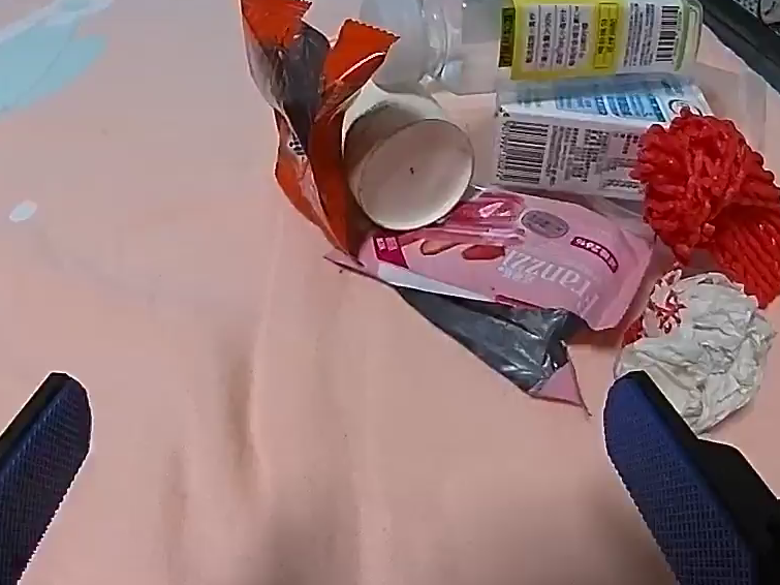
As a shutter curtain closes across the frame starting from the left, which is hidden last, the paper cup or the crumpled paper ball?
A. the paper cup B. the crumpled paper ball

B

If a hook dragged the pink snack packet at 517,265 horizontally until it lined up with the picture's centre, would it move right or left?
A. right B. left

B

Right or left: which direction should I push the crumpled paper ball to close its gap with the photo's centre line?
A. right B. left

B

To get the blue-white carton at 590,131 out of the picture by the longest sideways route, do I slide it right or left?
A. left B. right

A

